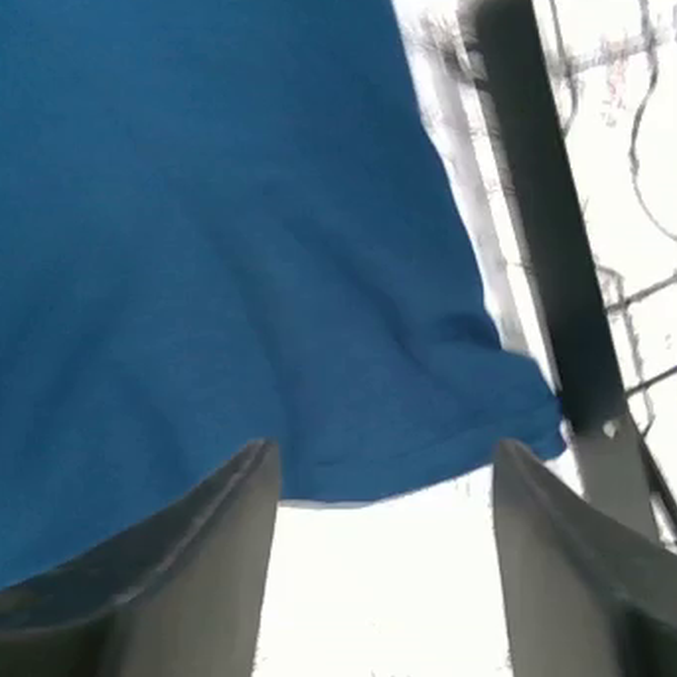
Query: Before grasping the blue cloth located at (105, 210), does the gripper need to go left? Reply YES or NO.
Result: YES.
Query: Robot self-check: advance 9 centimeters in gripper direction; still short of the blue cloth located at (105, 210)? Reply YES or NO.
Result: YES.
